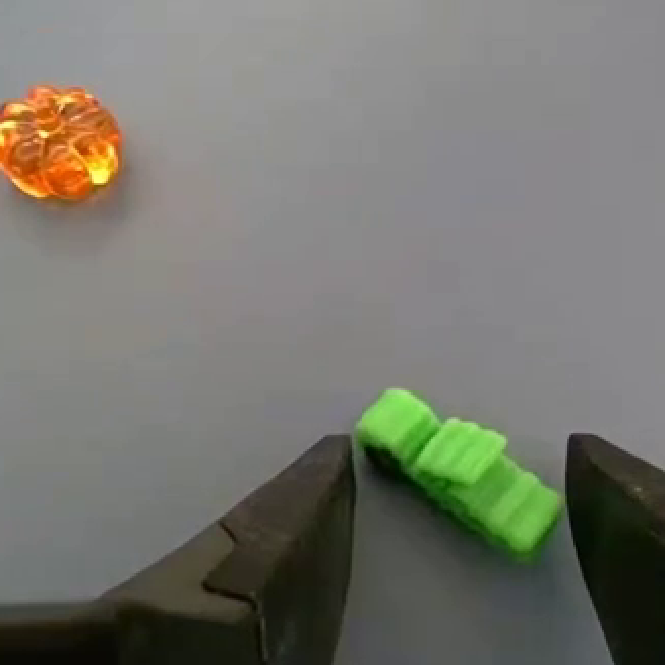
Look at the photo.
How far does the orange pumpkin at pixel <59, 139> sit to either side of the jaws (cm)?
left 7.3
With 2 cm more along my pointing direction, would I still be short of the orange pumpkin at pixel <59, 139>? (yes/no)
yes
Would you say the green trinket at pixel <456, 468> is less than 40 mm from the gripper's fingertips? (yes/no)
yes
